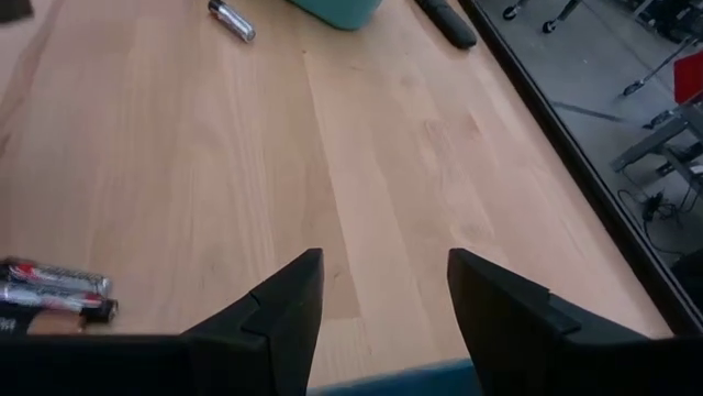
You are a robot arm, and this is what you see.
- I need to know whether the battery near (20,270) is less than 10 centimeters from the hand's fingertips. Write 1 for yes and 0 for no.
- 0
